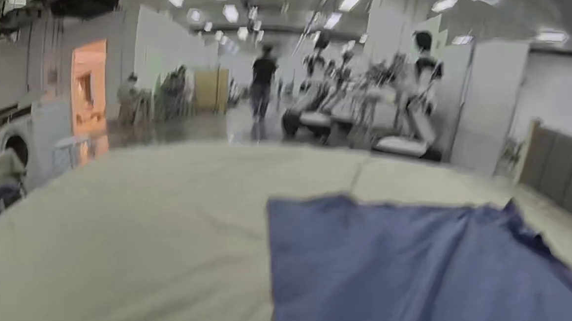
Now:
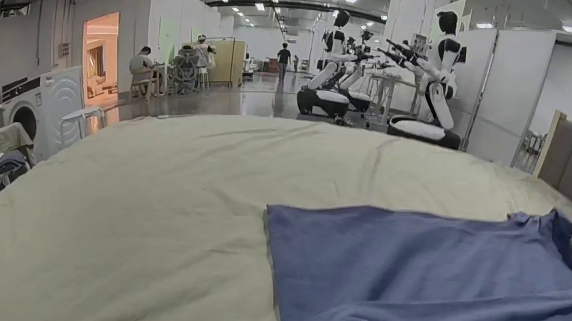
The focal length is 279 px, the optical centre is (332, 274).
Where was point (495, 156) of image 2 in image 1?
[476, 164]
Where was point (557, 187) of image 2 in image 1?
[539, 189]
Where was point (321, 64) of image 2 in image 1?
[304, 87]
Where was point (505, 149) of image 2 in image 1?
[487, 158]
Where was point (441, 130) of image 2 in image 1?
[423, 145]
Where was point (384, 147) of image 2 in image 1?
[368, 162]
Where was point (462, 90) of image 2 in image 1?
[442, 104]
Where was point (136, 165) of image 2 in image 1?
[129, 189]
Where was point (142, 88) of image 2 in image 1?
[130, 115]
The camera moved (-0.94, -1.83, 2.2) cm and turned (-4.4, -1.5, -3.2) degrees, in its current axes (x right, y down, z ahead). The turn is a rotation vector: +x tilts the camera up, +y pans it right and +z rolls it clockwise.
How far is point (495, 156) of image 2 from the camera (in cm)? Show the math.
In image 1: (476, 164)
Lens distortion: too large to triangulate
Estimated depth ≈ 266.3 cm
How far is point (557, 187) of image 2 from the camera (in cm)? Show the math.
In image 1: (539, 189)
Lens distortion: too large to triangulate
Estimated depth ≈ 99.2 cm
